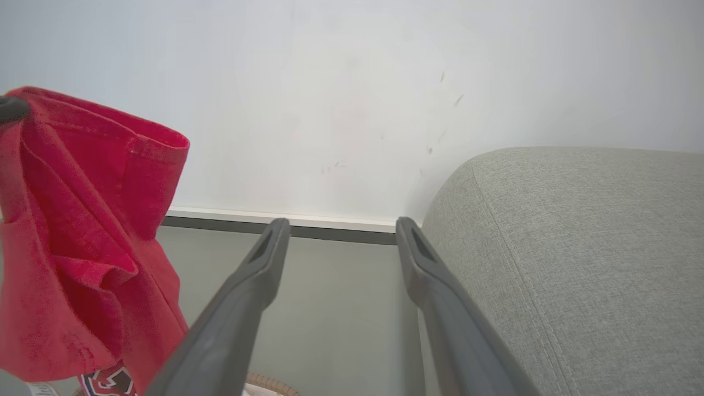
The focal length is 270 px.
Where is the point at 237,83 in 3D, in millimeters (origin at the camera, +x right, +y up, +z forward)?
(-203, 235, 461)

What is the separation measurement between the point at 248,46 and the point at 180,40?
12.0cm

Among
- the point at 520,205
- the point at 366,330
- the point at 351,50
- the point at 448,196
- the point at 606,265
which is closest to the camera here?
the point at 606,265

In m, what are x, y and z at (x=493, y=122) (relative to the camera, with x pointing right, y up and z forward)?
(0.234, 0.159, 0.443)

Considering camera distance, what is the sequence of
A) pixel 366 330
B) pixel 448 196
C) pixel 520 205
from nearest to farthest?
pixel 520 205
pixel 448 196
pixel 366 330

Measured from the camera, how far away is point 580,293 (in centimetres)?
16.7

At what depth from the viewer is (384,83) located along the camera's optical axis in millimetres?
430

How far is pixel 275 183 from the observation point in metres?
0.58

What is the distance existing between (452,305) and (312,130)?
0.48 metres

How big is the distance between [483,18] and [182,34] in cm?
46.6

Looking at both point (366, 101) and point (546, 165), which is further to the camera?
point (366, 101)

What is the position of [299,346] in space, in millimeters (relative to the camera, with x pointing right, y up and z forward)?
(-98, -233, 476)

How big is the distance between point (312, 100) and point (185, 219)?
0.49 meters

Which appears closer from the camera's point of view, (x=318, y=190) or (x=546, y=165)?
(x=546, y=165)

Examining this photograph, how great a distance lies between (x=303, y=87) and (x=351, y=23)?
0.400ft

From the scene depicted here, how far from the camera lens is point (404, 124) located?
0.47m

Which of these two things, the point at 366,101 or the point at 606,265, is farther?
the point at 366,101

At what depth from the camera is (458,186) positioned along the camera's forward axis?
32.6 cm

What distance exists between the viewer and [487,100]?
42.4cm

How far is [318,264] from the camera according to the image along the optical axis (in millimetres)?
619

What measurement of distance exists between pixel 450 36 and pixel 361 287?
1.544ft

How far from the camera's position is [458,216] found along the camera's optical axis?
29.9 cm

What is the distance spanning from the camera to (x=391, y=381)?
42.9 centimetres
